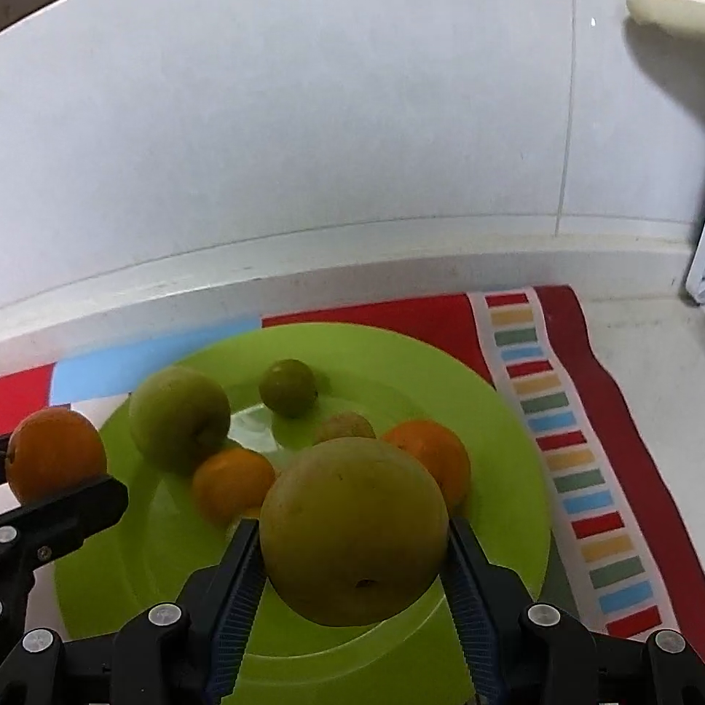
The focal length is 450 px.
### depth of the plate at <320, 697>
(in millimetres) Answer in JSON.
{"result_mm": 130}

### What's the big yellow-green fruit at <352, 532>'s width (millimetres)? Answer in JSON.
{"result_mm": 45}

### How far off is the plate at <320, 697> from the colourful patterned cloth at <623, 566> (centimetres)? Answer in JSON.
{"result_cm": 13.6}

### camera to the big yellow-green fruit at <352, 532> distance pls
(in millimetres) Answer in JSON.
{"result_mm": 95}

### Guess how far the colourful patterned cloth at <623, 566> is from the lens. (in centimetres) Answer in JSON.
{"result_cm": 16.1}

